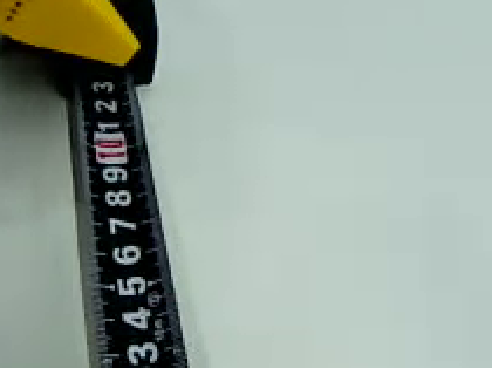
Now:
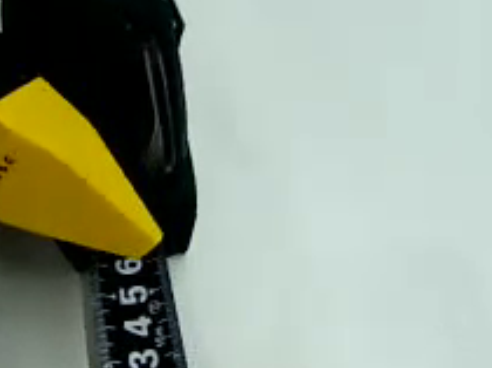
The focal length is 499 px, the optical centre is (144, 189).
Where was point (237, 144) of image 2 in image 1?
[198, 9]
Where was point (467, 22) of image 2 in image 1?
out of view
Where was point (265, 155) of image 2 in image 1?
[221, 17]
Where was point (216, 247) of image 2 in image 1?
[179, 79]
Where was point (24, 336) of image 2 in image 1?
[21, 149]
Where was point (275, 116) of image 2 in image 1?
out of view
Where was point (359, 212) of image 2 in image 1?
[300, 55]
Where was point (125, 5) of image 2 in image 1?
out of view
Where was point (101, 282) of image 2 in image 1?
[84, 96]
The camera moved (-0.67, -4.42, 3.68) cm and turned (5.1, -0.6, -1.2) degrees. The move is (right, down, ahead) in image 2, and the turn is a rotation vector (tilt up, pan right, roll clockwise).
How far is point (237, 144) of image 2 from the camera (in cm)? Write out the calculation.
Match in image 1: (198, 9)
Lens distortion: too large to triangulate
Depth by eye: about 18.4 cm
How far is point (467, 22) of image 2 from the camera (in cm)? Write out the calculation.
Match in image 1: out of view, so can't triangulate
Depth by eye: about 22.7 cm
